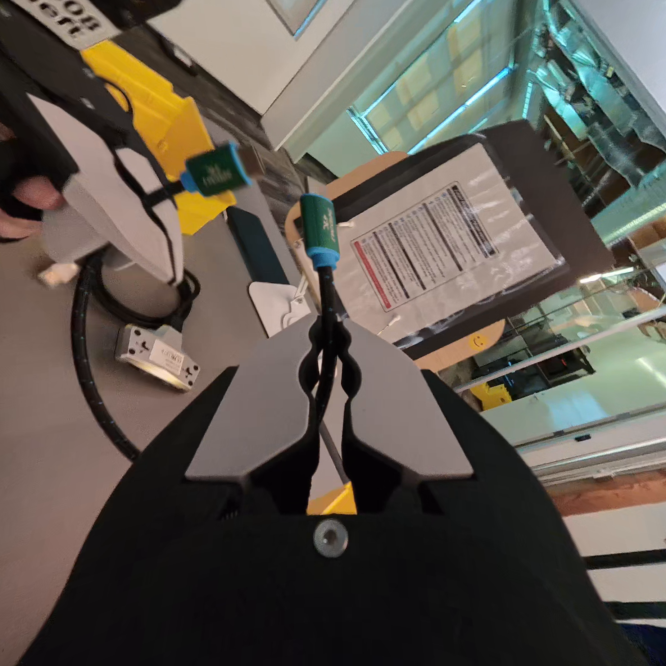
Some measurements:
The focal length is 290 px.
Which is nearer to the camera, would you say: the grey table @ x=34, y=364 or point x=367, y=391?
point x=367, y=391
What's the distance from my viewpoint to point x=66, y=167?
approximately 5.1 inches
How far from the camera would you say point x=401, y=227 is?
approximately 17.4 inches
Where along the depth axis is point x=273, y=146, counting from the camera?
approximately 124.3 inches
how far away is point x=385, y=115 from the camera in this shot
approximately 159.6 inches
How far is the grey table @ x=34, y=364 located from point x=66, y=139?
approximately 8.8 inches
